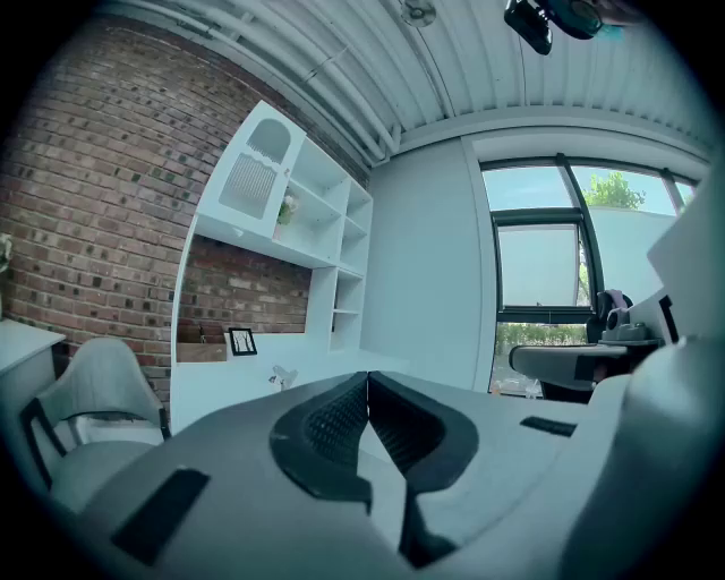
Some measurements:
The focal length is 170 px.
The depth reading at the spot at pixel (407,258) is 52.4 inches.
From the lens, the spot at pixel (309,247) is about 43.3 inches away.
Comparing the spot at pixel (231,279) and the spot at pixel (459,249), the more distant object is the spot at pixel (459,249).
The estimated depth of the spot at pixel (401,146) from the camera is 59.7 inches.
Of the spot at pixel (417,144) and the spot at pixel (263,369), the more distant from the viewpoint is the spot at pixel (417,144).
